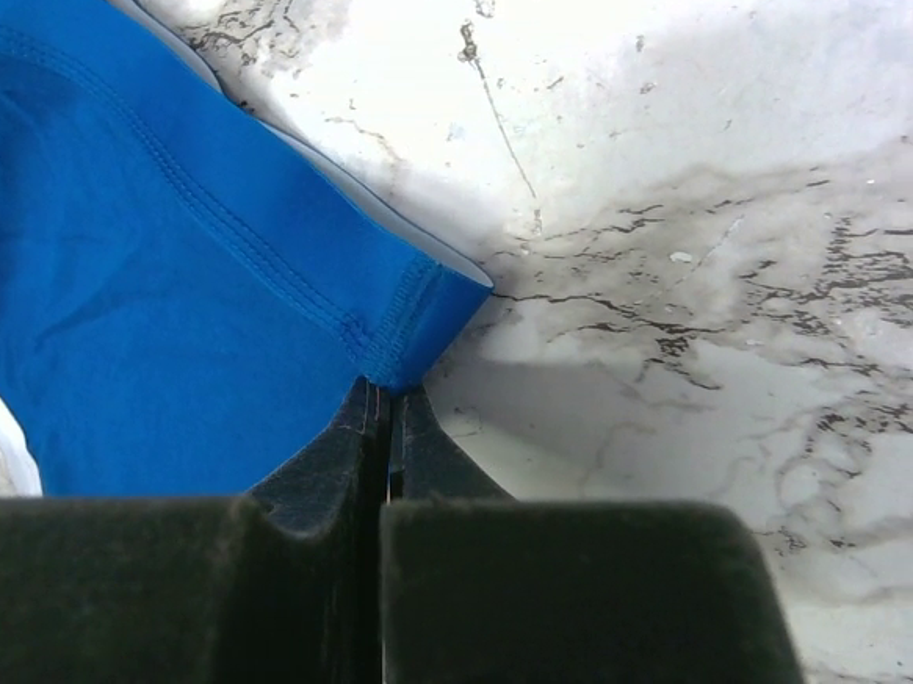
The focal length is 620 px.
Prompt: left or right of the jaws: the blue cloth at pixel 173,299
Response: Easy: left.

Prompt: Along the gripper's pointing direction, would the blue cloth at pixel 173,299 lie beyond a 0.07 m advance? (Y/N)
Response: N

